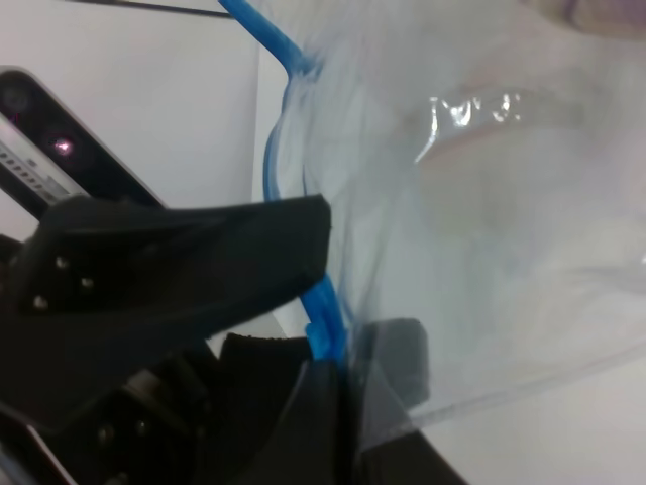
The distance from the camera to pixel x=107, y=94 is 30 inches.
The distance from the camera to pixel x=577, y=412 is 11 inches.
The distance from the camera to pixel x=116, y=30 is 29 inches.
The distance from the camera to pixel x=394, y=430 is 4 inches.
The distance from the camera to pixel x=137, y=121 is 30 inches.
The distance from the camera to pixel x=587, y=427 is 10 inches.
